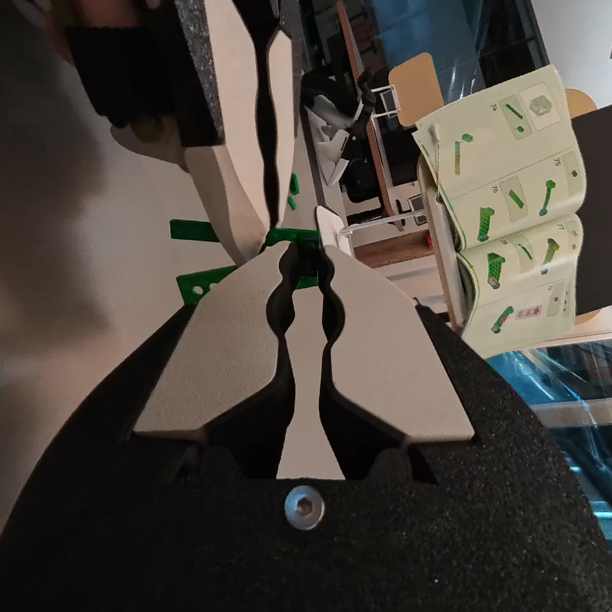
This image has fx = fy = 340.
How far into the scene is the surface at (491, 175), counting from the camera? No need to be exact. Tell me briefly.

About 16 in from the camera.

Looking at this photo, is the surface at (184, 351) or the surface at (453, 141) farther from where the picture was taken? Answer in a sentence.

The surface at (453, 141), it's more distant.

Which lies at a shorter distance from the camera: the surface at (132, 309) or the surface at (406, 353)? Tell me briefly.

Going with the surface at (406, 353).

Need depth of the surface at (8, 111) from the camera. No need to be exact. Tell me briefly.

5 in from the camera.

